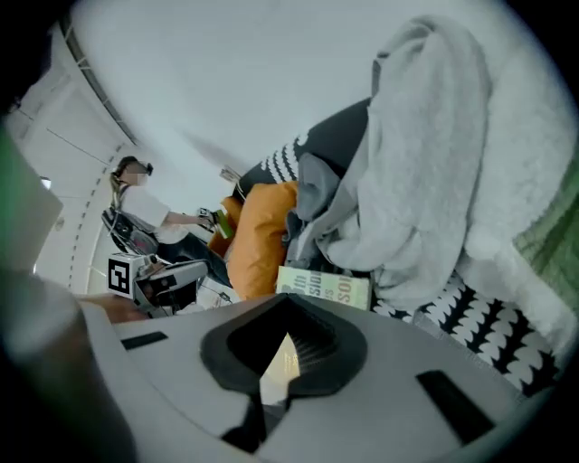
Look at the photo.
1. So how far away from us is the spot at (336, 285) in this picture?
27.3 cm.
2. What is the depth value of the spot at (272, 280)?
45.9 cm.
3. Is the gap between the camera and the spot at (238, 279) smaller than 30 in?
Yes.
